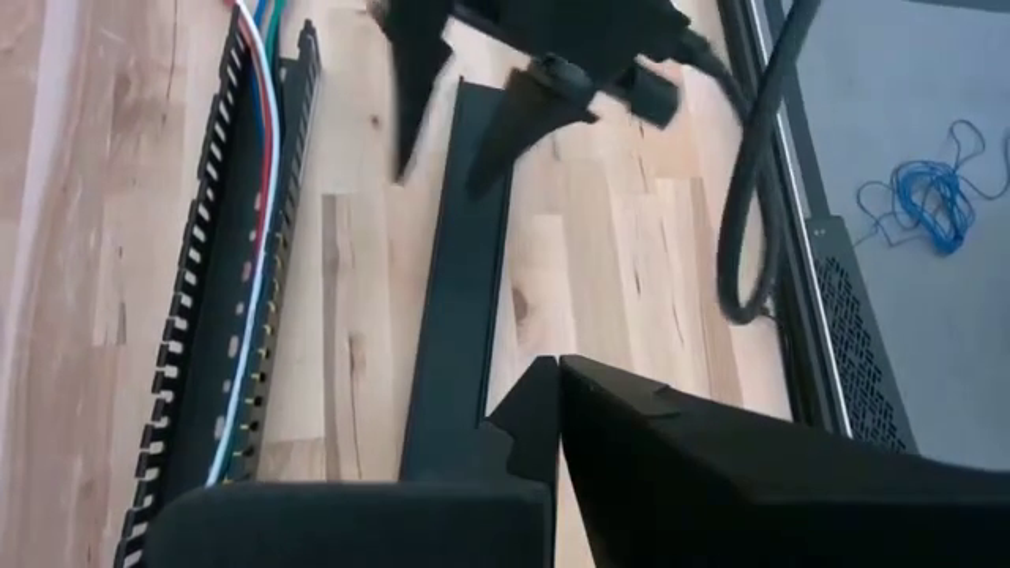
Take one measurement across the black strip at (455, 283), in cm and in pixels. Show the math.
Physical size ≈ 5.0 cm
Endpoints: (429, 280), (498, 290)
Size in the image = √((498 - 429)² + (290 - 280)²) = 70 px
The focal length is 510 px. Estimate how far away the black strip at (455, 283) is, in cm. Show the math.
Depth = focal length · physical size / size in the image = 510 · 5.0 / 70 = 36.4 cm
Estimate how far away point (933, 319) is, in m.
1.543
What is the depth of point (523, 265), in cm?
38.1
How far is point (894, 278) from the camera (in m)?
1.548
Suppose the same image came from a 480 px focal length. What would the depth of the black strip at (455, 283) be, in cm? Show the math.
Depth = focal length · physical size / size in the image = 480 · 5.0 / 70 = 34.3 cm
